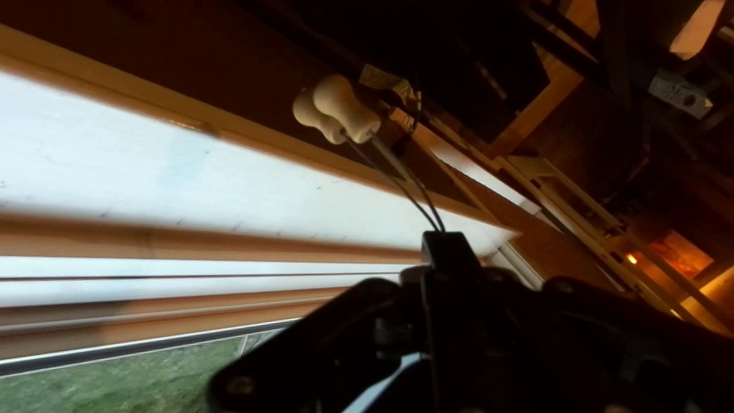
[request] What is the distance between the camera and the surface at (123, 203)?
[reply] approximately 262 millimetres
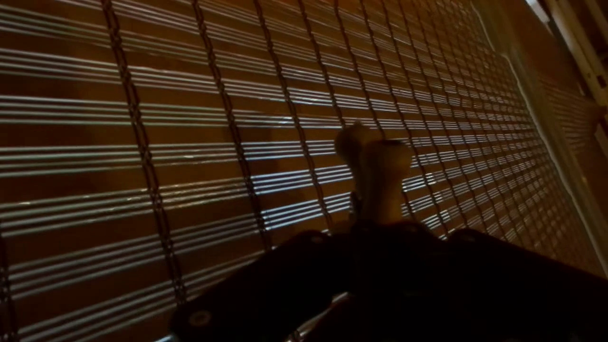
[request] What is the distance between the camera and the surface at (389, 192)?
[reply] approximately 162 millimetres
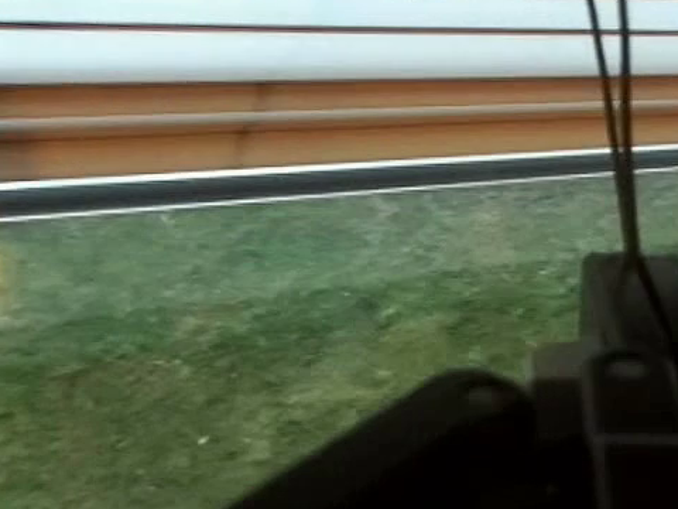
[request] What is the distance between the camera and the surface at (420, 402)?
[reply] approximately 120 millimetres
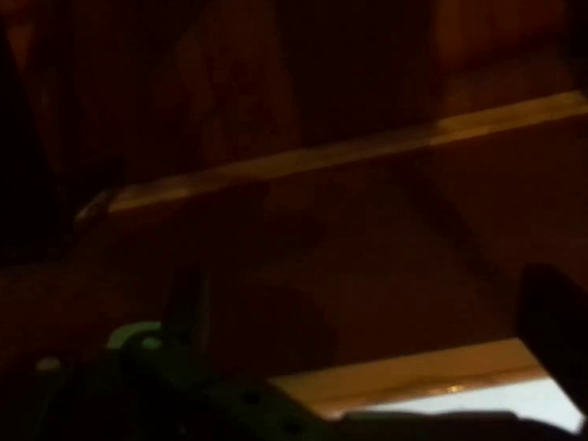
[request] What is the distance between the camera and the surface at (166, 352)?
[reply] approximately 113 millimetres
